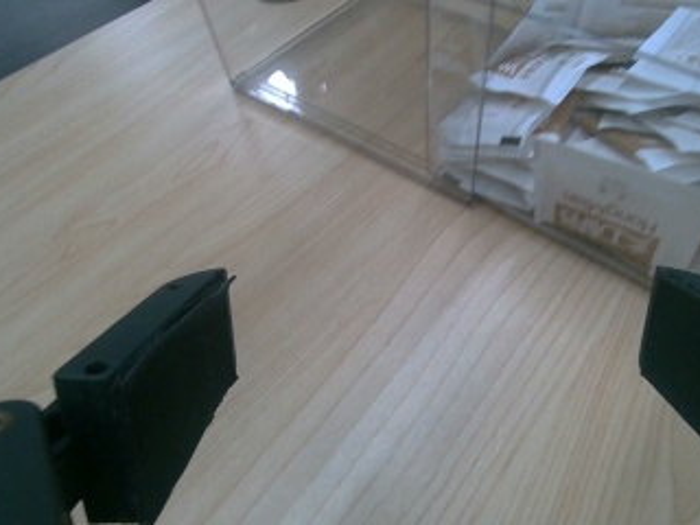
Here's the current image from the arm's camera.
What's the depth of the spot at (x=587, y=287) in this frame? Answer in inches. 8.1
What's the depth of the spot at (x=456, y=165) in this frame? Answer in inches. 9.0
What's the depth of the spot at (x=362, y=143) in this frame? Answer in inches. 10.7
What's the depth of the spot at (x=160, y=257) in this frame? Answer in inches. 9.5
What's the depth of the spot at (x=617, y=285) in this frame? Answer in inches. 8.0
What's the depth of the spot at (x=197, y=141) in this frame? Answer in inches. 11.5
